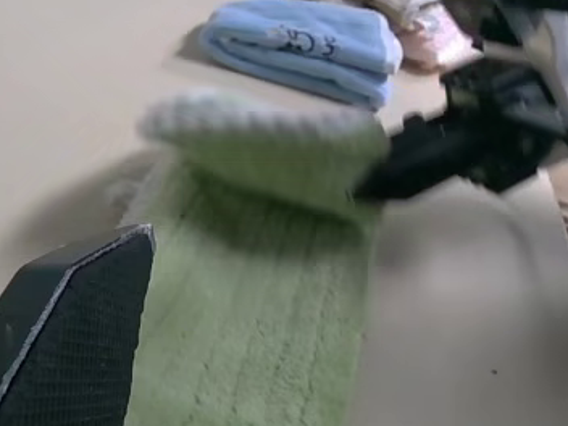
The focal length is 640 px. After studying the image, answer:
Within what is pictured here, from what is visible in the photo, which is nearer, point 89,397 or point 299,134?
point 89,397

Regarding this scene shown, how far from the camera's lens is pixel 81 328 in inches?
2.97

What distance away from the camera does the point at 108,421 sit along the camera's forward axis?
84 millimetres

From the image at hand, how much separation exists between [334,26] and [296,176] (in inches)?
11.10

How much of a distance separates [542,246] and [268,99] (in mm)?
227

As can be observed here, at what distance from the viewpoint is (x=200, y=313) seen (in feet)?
0.811

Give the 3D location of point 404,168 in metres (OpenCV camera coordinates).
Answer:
(0.057, -0.021, 0.297)

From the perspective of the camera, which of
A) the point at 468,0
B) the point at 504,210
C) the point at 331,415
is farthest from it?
the point at 504,210

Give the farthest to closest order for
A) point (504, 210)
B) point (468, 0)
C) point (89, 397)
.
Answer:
1. point (504, 210)
2. point (468, 0)
3. point (89, 397)

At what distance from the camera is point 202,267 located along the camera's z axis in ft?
0.878

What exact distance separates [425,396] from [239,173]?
0.129 metres

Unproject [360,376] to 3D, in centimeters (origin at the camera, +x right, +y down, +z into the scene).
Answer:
(3.0, 6.4, 24.9)

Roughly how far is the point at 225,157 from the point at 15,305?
227 mm

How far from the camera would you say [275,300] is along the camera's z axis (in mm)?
267

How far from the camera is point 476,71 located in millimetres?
307

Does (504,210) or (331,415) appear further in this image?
(504,210)

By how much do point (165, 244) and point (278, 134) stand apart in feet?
0.229

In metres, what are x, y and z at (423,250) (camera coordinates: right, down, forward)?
(0.075, 0.020, 0.339)

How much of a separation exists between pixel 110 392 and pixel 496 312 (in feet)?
0.854

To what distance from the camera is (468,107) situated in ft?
0.999

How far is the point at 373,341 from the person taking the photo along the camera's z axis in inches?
10.60

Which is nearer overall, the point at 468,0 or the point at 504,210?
the point at 468,0

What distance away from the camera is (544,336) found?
0.303 meters
